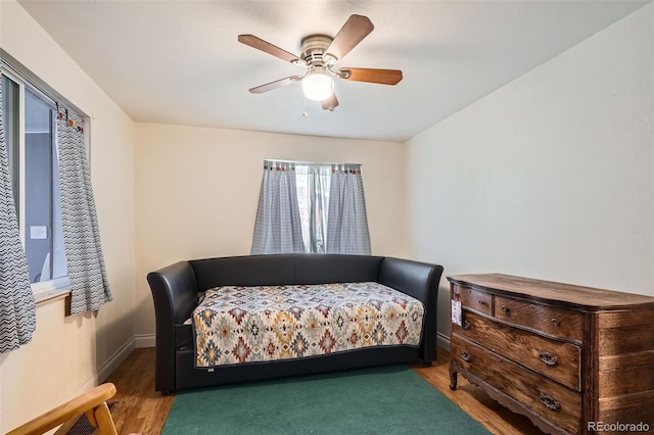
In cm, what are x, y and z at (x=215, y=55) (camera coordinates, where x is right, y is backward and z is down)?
(-71, -207, -102)

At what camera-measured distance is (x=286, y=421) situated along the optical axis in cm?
202

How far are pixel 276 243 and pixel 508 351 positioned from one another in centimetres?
247

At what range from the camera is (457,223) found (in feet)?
10.1

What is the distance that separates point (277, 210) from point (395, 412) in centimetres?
232

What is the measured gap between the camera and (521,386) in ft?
5.94

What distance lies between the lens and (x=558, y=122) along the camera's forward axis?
2.12 meters

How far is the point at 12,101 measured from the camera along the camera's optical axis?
174 centimetres

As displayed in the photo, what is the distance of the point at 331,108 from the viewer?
7.73 ft

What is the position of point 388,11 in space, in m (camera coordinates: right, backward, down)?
(0.31, -1.66, -1.04)

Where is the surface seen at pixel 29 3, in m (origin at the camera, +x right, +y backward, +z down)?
(-1.45, -1.60, -1.04)

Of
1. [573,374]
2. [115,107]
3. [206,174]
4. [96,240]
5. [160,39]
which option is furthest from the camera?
[206,174]

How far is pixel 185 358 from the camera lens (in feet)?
7.70

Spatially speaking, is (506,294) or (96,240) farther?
(96,240)

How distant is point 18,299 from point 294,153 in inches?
111

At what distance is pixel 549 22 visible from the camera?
5.77 feet

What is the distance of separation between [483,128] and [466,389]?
206 centimetres

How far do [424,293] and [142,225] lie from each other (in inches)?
113

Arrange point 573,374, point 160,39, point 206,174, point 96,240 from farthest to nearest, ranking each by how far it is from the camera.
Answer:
point 206,174
point 96,240
point 160,39
point 573,374

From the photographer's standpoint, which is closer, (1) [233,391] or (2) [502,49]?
(2) [502,49]

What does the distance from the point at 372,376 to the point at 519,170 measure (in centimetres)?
194

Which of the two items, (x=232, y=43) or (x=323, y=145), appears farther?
(x=323, y=145)

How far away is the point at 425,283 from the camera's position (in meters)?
2.81
